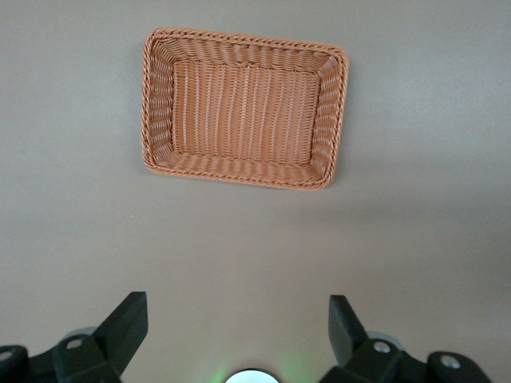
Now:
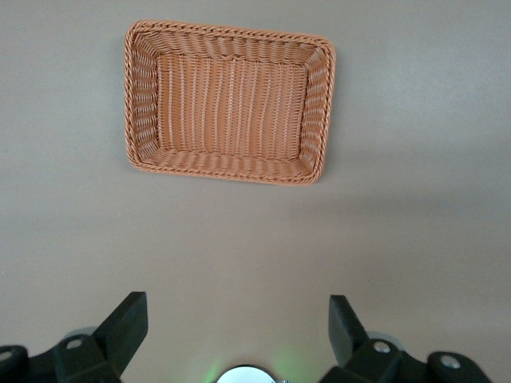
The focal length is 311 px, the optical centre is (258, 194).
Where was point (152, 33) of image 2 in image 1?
[170, 40]
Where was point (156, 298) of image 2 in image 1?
[163, 301]
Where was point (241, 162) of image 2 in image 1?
[253, 166]
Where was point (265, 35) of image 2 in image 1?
[280, 43]
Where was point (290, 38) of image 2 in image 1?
[304, 47]
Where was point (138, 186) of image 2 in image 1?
[151, 188]
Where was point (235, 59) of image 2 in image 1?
[249, 66]
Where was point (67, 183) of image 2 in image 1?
[82, 184]
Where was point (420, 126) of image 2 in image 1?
[429, 134]
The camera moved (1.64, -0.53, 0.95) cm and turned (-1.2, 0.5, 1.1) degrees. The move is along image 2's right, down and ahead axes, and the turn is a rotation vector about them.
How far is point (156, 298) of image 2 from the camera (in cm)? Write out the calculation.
Same point in image 1: (163, 301)
Lens distortion: small
With the camera's turn undone = (163, 301) rotated by (1.2, -0.5, -1.1) degrees = (163, 296)
Shift in x = 163 - 156 = 7 px, too small to triangulate
Depth by eye: about 66.7 cm
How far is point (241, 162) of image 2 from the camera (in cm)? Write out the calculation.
Same point in image 1: (253, 166)
Lens distortion: small
With the camera's turn undone = (253, 166) rotated by (1.2, -0.5, -1.1) degrees = (250, 160)
Shift in x = 250 - 241 = 9 px, too small to triangulate
Depth by eye: about 58.1 cm
